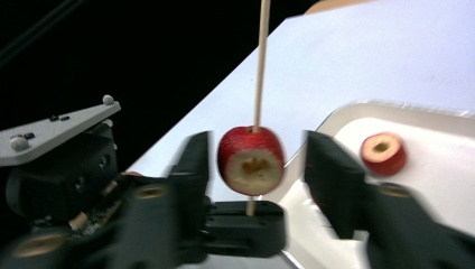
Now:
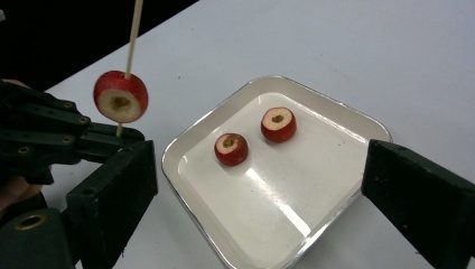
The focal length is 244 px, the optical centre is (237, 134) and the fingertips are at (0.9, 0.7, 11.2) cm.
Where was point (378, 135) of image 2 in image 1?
out of view
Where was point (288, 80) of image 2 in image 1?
[378, 101]
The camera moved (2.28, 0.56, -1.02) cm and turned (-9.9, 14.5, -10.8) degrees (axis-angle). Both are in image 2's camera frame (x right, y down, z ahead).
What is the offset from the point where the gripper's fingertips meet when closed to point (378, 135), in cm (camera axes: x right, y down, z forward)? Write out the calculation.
Same point in image 1: out of view, so can't triangulate
Depth ≈ 18.3 cm
Right of the camera = (x - centre x) · depth / focal length = (378 - 237) · 18.3 / 244 = 10.6 cm
Down from the camera = (y - centre y) · depth / focal length = (135 - 134) · 18.3 / 244 = 0.1 cm
Offset = (right, down, depth) - fingertips = (10.6, 0.1, 18.3) - (0.9, 0.7, 11.2) = (9.7, -0.6, 7.1) cm
Is that point where the fingertips would close? no
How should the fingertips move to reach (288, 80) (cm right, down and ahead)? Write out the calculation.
Same point in image 1: (378, 101)
Lens distortion: small
Without the rotation = (378, 101) rotated by (9.9, -14.5, 10.8) degrees = (315, 82)
Shift in x = 315 - 288 = 27 px
Pixels from centre = 315 - 237 = 78 px
Depth = (focal length · move right - pixels from centre · move ahead) / shift = (244 · 2.28 - 78 · (-1.02)) / 27 = (556.32 - (-79.56)) / 27 = 635.88 / 27 = 23.6 cm
Right of the camera = (x - centre x) · depth / focal length = (288 - 237) · 23.6 / 244 = 4.9 cm
Down from the camera = (y - centre y) · depth / focal length = (80 - 134) · 23.6 / 244 = -5.2 cm
Offset = (right, down, depth) - fingertips = (4.9, -5.2, 23.6) - (0.9, 0.7, 11.2) = (4.0, -5.9, 12.4) cm
Is that point where the fingertips would close? no
